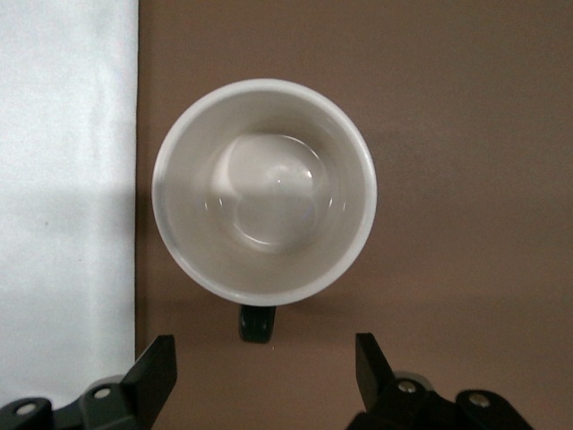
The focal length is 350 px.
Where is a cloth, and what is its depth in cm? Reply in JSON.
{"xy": [68, 53], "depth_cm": 22.2}
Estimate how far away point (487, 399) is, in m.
0.097
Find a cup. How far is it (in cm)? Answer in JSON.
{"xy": [263, 193], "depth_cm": 22.7}
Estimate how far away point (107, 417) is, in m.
0.094
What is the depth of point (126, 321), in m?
0.239
